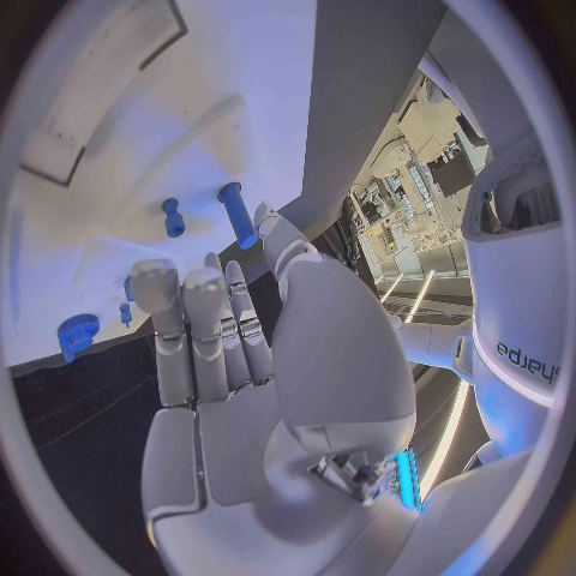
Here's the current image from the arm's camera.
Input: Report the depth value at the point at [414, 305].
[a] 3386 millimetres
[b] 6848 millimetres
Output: a
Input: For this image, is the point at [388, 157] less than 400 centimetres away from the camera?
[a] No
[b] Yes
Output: b
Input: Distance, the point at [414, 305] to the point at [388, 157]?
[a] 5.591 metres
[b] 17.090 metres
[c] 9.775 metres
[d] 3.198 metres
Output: d
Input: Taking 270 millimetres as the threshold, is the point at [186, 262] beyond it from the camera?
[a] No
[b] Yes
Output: a
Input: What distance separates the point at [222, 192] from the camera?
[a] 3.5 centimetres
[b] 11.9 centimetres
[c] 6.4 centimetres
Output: b
